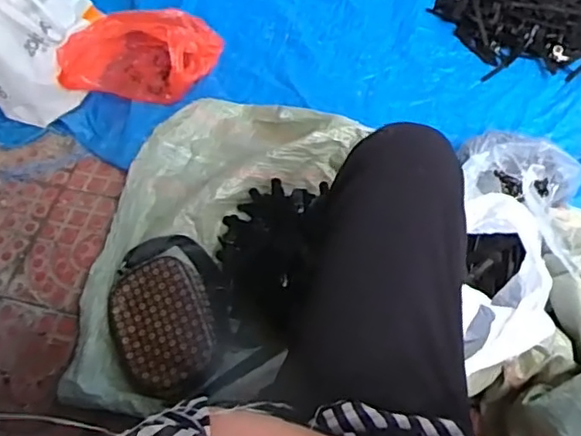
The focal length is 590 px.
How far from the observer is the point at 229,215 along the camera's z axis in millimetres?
1049

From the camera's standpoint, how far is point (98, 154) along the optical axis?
1193 millimetres

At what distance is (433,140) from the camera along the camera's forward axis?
1.952 ft

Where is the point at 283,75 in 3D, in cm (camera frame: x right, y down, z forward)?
(-1.6, -31.3, 129.0)

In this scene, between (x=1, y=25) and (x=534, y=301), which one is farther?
(x=1, y=25)

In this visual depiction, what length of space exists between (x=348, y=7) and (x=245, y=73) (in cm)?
31.3

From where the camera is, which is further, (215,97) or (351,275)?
(215,97)

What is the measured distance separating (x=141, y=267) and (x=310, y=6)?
0.79m

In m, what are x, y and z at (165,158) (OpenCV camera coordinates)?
(-0.243, -0.115, 1.142)

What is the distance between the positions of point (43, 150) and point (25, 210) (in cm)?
14.2

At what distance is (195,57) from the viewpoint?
1243 millimetres

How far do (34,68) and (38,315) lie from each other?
1.571 ft

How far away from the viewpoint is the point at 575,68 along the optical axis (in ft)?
4.14

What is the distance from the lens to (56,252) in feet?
3.50

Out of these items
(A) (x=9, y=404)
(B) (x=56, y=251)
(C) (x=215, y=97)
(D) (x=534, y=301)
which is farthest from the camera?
(C) (x=215, y=97)

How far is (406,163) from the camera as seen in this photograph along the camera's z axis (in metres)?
0.57

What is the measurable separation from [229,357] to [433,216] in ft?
1.56

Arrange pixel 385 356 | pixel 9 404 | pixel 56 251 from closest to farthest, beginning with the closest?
pixel 385 356 < pixel 9 404 < pixel 56 251

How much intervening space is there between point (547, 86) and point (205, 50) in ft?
2.39

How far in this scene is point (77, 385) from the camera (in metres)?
0.89

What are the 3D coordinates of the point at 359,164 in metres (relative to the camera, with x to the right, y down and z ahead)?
(0.071, -0.055, 0.603)

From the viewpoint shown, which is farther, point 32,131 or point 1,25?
point 32,131

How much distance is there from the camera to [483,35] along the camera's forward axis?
1.31 metres
